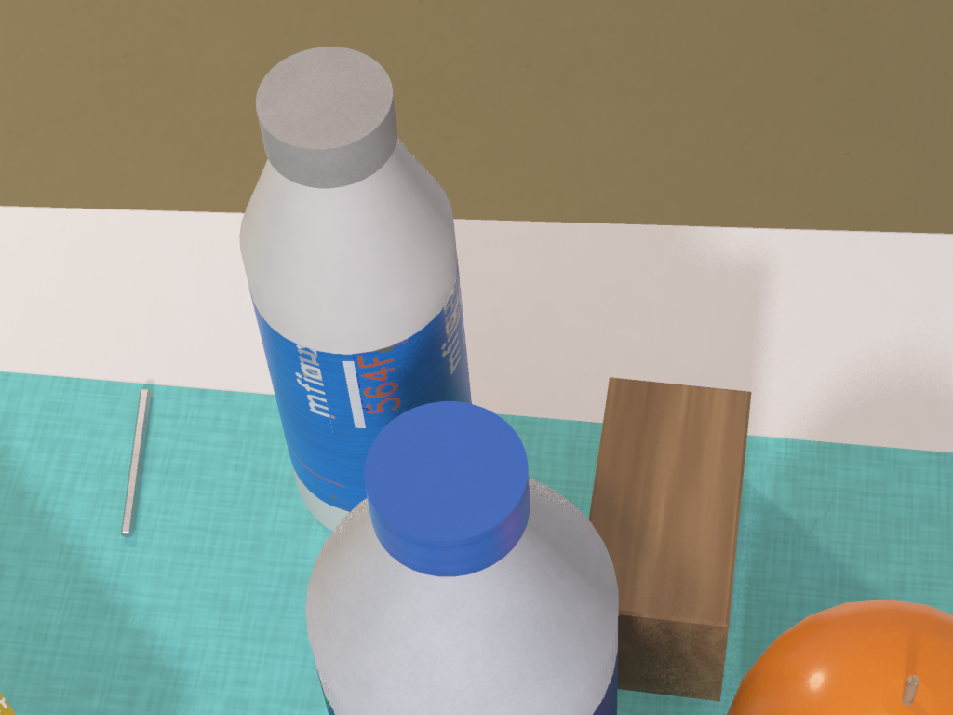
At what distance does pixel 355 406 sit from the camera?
487 mm

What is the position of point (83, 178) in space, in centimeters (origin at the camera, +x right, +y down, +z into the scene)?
(-30.9, -14.1, 156.4)

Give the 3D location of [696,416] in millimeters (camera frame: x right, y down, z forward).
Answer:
(56, 15, 510)

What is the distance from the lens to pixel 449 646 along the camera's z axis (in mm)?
375

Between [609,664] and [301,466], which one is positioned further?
[301,466]

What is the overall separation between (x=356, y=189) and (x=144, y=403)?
0.508 ft

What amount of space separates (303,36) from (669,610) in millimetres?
1221

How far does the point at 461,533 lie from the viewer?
35.4 cm

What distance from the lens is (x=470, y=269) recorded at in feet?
1.952

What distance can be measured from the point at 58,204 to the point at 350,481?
108.4 centimetres

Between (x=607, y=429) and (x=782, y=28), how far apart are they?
1165 mm

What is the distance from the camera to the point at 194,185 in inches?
61.16

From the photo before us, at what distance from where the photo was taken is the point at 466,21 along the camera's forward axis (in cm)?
164.0

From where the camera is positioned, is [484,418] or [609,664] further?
[609,664]

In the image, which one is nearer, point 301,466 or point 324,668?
point 324,668

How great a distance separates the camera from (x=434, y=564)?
0.360 metres

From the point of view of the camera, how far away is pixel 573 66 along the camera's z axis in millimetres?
1605
